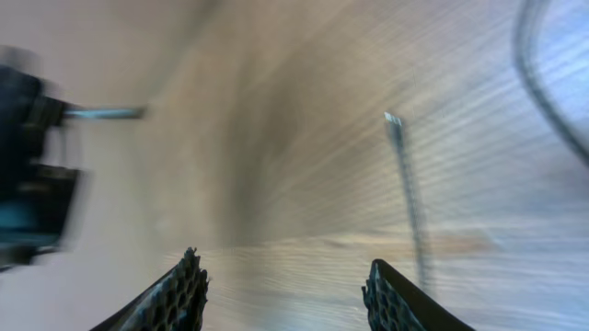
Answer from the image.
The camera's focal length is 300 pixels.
**Question:** If I drew a straight line from the surface at (265,253) to the surface at (543,119), how long would it be? No need to be exact.
**Answer:** Just about 37 centimeters.

**Question:** What is the true 3D distance from the surface at (212,242) to the surface at (337,68)? No need to be exact.
**Answer:** Roughly 44 centimeters.

**Question:** what depth is the surface at (212,242) at
No need to be exact.
**Answer:** Approximately 60 centimeters.

